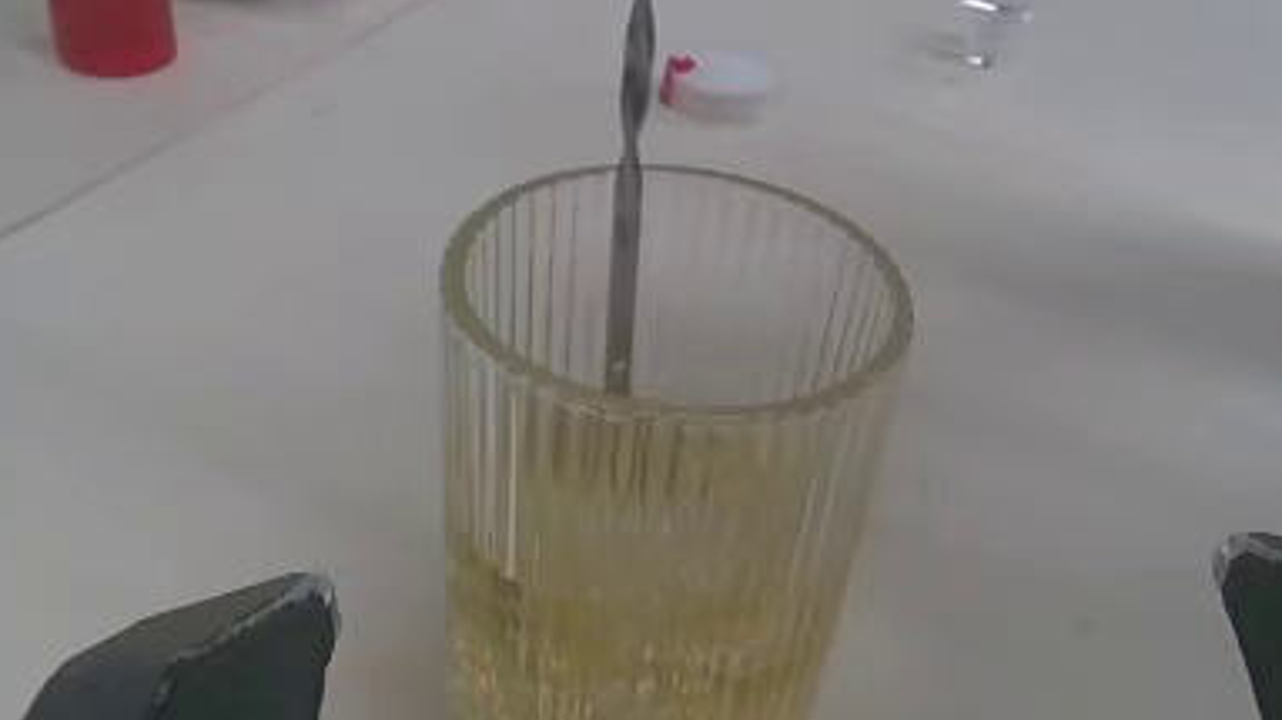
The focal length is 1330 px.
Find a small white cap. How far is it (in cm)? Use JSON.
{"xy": [714, 85], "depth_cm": 42.4}
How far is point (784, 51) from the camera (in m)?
0.470
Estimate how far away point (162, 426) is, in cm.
28.4
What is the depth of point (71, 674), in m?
0.074
